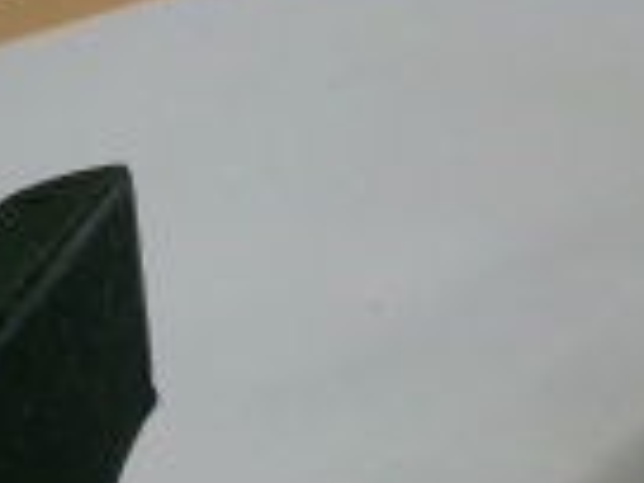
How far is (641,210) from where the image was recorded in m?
0.33

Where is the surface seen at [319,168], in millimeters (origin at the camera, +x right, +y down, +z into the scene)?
(0, -25, 356)

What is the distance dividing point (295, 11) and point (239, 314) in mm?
190

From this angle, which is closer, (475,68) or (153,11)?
(475,68)

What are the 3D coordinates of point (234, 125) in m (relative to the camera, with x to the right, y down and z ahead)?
(-0.030, -0.042, 0.379)

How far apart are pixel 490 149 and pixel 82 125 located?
0.15 meters

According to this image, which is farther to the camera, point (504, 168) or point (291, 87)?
point (291, 87)

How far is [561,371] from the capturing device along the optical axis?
0.28 meters

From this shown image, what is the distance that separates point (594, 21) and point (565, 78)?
5.2 cm

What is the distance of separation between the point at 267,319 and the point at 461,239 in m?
0.07

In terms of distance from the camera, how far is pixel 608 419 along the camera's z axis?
0.26 metres

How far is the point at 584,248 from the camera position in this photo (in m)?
0.32

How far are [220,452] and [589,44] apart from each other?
248mm

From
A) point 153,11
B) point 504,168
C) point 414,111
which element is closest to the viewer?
point 504,168

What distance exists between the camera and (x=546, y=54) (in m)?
0.41

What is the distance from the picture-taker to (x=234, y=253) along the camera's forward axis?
32.1cm

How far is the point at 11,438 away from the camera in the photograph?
0.269 feet

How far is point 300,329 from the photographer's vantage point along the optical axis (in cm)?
29.4

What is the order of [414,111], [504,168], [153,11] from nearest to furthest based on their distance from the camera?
[504,168], [414,111], [153,11]

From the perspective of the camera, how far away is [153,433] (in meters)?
0.27

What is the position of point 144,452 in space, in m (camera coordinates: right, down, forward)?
(-0.044, 0.053, 0.261)

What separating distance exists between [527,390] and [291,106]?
0.16m

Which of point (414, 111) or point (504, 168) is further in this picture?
point (414, 111)
